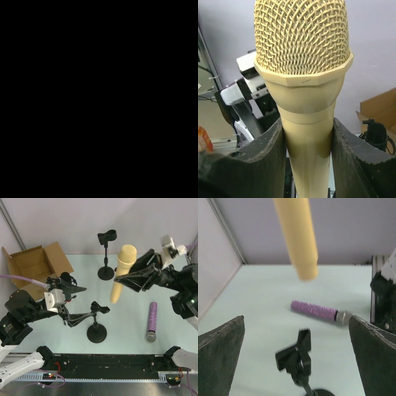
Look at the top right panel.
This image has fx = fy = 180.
1. How far is it from the spot at (x=313, y=70) over to the spot at (x=230, y=136) (m)? Tell me briefly.
1.011 m or so.
2. Not the pixel distance, the real one: how far is the spot at (x=367, y=106) from the spot at (x=367, y=79) (m)? Tell me briefly.
Close to 0.144 m.
3. what is distance of the spot at (x=230, y=136) to the camera
I need it in m. Tell me briefly.
0.993 m.
4. The spot at (x=291, y=127) to the spot at (x=305, y=135), how far (m)? Tell me briefly.
Estimated: 0.010 m.
